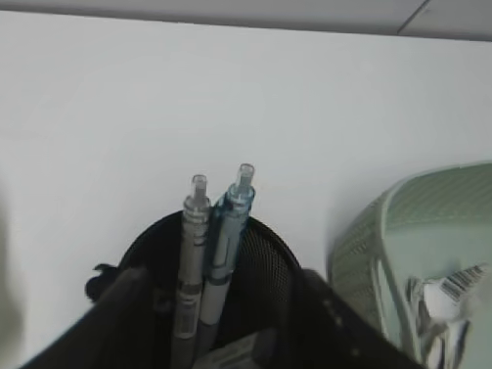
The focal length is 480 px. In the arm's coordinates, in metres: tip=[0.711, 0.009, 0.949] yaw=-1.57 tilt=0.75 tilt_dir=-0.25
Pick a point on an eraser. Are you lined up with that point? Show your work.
Eraser: pixel (234, 361)
Where the gripper would land if it went straight down: (163, 330)
Offset right in the image ~ 0.028 m
Offset up in the image ~ -0.012 m
Image right, in the arm's axes = (cos(yaw), sin(yaw)) = (cos(-1.57), sin(-1.57)) = (0.001, -1.000)
Image up, in the arm's axes = (-sin(yaw), cos(yaw)) = (1.000, 0.001)
Move = offset right * image right + offset up * image up = 0.028 * (0.001, -1.000) + (-0.012) * (1.000, 0.001) = (-0.012, -0.028) m
Target = tip + move = (0.711, 0.009) + (-0.012, -0.028) = (0.699, -0.019) m
Length of the move = sqrt((-0.012)**2 + (-0.028)**2) = 0.030 m
Lined up (within 0.02 m)? 0.030 >= 0.02, so no
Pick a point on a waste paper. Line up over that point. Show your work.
Waste paper: pixel (444, 295)
Where the gripper would land if it went straight down: (163, 330)
Offset right in the image ~ 0.191 m
Offset up in the image ~ 0.029 m
Image right, in the arm's axes = (cos(yaw), sin(yaw)) = (cos(-1.57), sin(-1.57)) = (0.001, -1.000)
Image up, in the arm's axes = (-sin(yaw), cos(yaw)) = (1.000, 0.001)
Move = offset right * image right + offset up * image up = 0.191 * (0.001, -1.000) + 0.029 * (1.000, 0.001) = (0.029, -0.191) m
Target = tip + move = (0.711, 0.009) + (0.029, -0.191) = (0.740, -0.182) m
Length of the move = sqrt(0.029**2 + (-0.191)**2) = 0.193 m
Lined up already (within 0.02 m)? 0.193 >= 0.02, so no
